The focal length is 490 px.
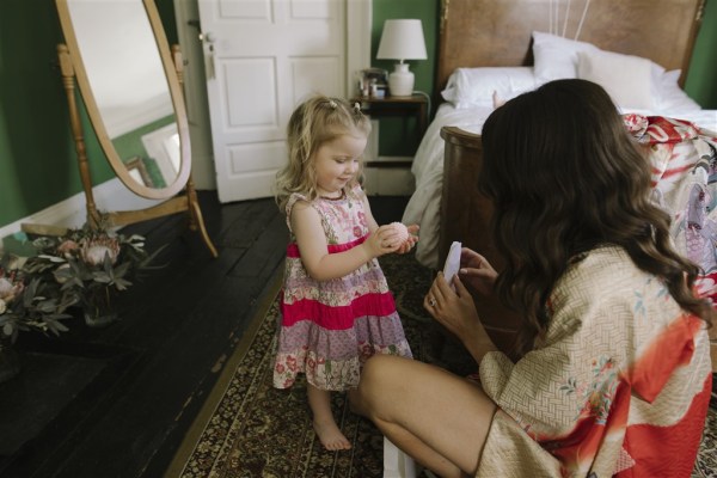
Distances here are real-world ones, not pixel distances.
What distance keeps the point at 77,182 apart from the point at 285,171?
2058 mm

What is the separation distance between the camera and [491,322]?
5.40ft

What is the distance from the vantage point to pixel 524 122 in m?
0.81

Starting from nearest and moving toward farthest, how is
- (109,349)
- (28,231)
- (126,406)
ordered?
(126,406), (109,349), (28,231)

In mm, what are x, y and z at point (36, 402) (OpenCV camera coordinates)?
(-1072, 543, 1638)

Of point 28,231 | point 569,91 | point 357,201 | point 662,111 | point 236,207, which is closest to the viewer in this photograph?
point 569,91

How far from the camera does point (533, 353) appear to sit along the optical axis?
863 mm

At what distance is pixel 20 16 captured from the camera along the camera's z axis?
93.0 inches

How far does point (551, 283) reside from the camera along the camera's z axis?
0.86 metres

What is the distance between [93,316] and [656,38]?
386 cm

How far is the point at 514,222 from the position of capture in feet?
2.88

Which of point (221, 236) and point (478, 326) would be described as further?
point (221, 236)

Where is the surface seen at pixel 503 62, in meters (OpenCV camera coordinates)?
(1.04, -1.26, 3.52)

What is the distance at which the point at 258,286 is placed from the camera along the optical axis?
7.91ft

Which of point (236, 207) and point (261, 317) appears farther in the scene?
point (236, 207)

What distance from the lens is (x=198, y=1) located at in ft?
10.3

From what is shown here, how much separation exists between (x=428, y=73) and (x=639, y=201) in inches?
119

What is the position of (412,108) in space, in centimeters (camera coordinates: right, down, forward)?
(40, -96, 362)

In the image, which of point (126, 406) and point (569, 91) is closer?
point (569, 91)

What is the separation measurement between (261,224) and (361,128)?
6.91 ft

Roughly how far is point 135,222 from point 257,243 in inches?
27.7

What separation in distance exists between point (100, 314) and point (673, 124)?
2137 millimetres

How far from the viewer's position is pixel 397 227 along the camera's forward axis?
1.16 metres
